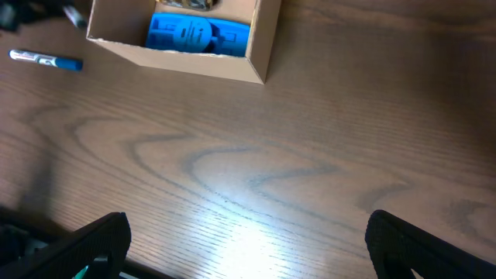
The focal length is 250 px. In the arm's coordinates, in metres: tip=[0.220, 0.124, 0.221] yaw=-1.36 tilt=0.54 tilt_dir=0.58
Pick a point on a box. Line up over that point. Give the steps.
Box: pixel (121, 16)
Where the gripper would land: (285, 178)
Error right in the picture: about -0.201 m
Error up in the picture: about 0.205 m
Picture right, in the arm's axes = (cos(yaw), sin(yaw)) = (cos(-1.36), sin(-1.36)) = (0.209, -0.978)
Picture up, in the arm's axes = (-sin(yaw), cos(yaw)) = (0.978, 0.209)
Move = error right * picture right + error up * picture up = -0.201 * (0.209, -0.978) + 0.205 * (0.978, 0.209) = (0.158, 0.239) m
Target = tip + move = (0.220, 0.124) + (0.158, 0.239) = (0.378, 0.363) m
Length of the move = sqrt(0.158^2 + 0.239^2) = 0.287 m
Lined up before the move (within 0.02 m)? 0.287 >= 0.02, so no
